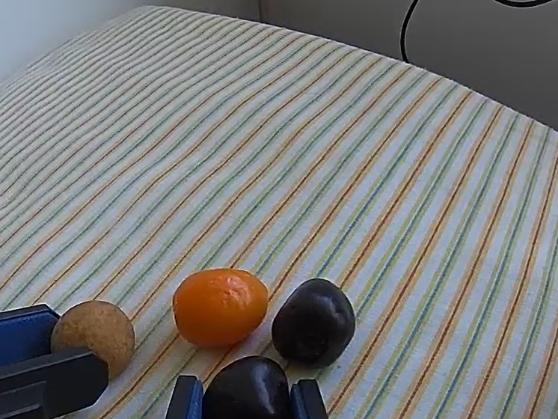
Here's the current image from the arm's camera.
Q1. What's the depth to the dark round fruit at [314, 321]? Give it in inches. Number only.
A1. 4.9

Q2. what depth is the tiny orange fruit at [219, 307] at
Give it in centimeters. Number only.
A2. 13.4

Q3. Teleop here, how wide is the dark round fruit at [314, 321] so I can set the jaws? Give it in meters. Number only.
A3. 0.021

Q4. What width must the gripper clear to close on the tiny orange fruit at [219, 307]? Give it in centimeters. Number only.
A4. 2.8

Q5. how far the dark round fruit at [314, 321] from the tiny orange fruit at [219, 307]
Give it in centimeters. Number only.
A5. 2.8

